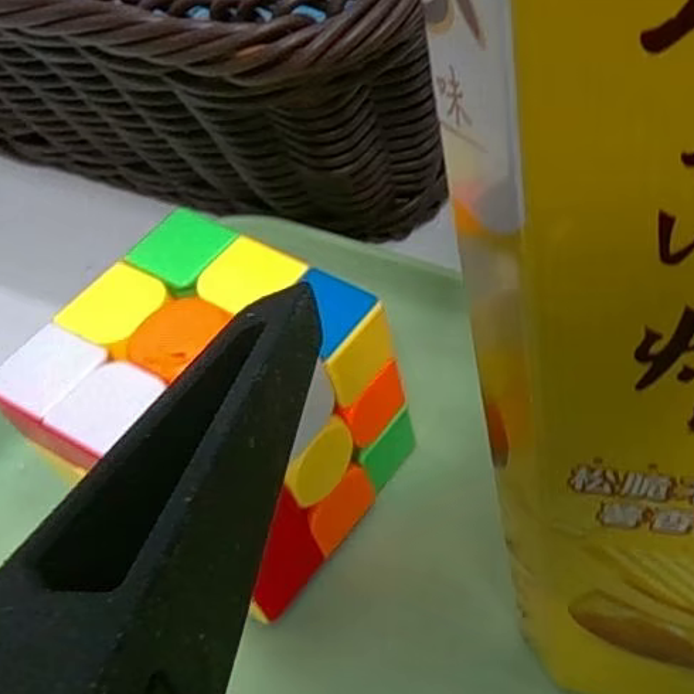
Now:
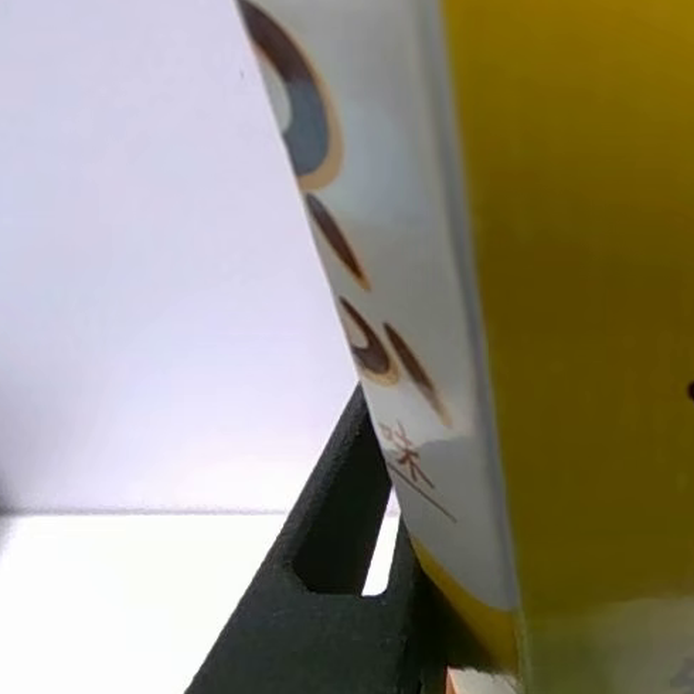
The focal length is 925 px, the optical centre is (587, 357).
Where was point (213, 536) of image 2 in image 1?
out of view
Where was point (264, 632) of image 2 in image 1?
on the gripper
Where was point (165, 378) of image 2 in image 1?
out of view
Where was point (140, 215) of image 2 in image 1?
out of view
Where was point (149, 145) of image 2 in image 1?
out of view
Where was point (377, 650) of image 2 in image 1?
on the gripper
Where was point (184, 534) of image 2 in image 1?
out of view
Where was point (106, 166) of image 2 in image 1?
out of view
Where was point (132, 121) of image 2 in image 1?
out of view
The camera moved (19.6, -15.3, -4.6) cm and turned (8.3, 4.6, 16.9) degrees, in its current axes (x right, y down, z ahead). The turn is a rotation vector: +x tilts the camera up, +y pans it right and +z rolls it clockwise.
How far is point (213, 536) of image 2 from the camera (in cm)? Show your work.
Same point in image 1: out of view, so can't triangulate
Depth ≈ 40.1 cm
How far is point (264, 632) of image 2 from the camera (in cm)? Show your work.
Same point in image 1: it moves with the camera, so can't triangulate
Depth ≈ 8.5 cm
